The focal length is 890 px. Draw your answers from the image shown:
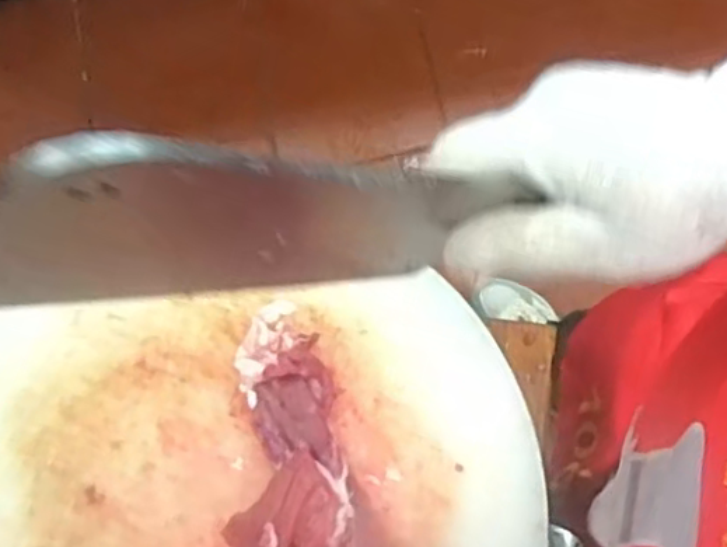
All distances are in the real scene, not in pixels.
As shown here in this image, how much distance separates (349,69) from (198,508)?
3.977ft

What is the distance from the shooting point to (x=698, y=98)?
1.121ft

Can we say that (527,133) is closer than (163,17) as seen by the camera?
Yes

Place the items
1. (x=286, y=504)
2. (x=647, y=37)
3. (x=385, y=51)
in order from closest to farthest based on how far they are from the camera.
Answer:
(x=286, y=504), (x=647, y=37), (x=385, y=51)

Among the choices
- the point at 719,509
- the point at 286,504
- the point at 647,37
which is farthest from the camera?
the point at 647,37

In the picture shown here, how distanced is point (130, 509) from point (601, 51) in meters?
1.248

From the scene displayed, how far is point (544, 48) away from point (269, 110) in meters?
0.514

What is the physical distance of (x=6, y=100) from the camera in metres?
1.848

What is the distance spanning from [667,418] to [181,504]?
30.8cm

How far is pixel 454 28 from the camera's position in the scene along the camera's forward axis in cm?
160.4

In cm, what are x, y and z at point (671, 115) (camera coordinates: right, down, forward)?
(12.1, -6.2, 33.9)

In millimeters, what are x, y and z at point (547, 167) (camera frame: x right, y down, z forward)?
(66, -38, 317)

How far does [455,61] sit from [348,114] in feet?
0.726

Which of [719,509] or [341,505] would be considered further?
[341,505]

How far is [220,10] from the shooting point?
1.674m

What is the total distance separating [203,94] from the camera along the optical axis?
5.527 ft

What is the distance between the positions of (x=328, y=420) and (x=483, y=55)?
1.172 m

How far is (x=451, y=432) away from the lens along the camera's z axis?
549mm

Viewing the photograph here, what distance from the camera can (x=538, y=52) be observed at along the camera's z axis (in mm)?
1572

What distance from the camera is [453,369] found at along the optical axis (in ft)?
1.820

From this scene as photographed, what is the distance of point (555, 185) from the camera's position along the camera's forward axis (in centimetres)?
31.8

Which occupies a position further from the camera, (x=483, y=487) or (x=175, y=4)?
(x=175, y=4)

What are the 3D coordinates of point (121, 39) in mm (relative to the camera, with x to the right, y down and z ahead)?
(-444, -432, 1704)
